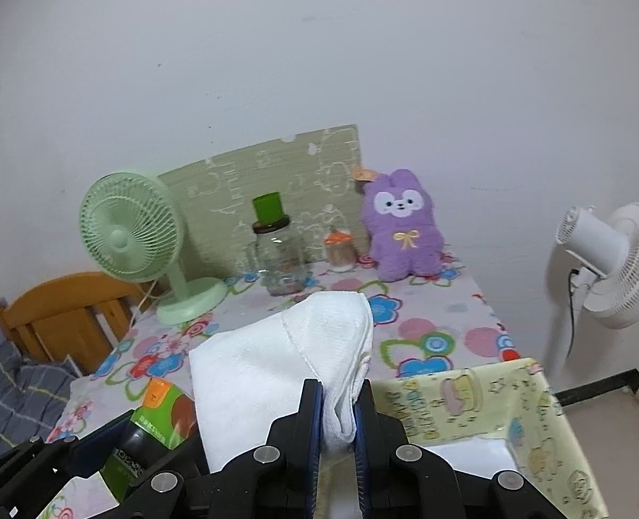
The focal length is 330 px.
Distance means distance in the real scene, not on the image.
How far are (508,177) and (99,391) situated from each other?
35.91 inches

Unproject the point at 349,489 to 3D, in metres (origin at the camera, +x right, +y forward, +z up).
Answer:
(0.024, 0.232, -0.196)

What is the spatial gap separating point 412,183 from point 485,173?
0.18 meters

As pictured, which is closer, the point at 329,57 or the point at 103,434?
the point at 103,434

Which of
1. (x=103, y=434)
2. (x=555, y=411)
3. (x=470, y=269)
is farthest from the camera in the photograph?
(x=470, y=269)

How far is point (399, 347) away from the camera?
1.341 feet

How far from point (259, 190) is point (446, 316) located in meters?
0.46

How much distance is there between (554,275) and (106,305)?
4.027 feet

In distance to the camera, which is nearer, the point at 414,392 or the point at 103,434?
the point at 103,434

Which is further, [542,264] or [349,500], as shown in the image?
[542,264]

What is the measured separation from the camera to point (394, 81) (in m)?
0.58

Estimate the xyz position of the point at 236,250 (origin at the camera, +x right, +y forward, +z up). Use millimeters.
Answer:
(-190, 747, 24)

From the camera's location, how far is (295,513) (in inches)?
2.28

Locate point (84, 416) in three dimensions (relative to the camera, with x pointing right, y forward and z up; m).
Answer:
(-0.390, 0.389, -0.235)

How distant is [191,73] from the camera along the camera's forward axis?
591 mm

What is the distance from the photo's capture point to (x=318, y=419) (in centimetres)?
9.2

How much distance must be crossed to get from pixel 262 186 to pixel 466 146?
0.44 m

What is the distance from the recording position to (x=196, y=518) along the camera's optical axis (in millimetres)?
55

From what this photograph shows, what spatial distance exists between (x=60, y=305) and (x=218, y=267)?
60.5 centimetres

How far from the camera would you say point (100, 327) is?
0.86 meters

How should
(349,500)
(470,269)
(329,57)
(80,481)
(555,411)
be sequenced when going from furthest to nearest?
(470,269), (329,57), (80,481), (349,500), (555,411)

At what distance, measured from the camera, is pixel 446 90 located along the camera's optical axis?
57.2cm

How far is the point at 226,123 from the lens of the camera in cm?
63.6
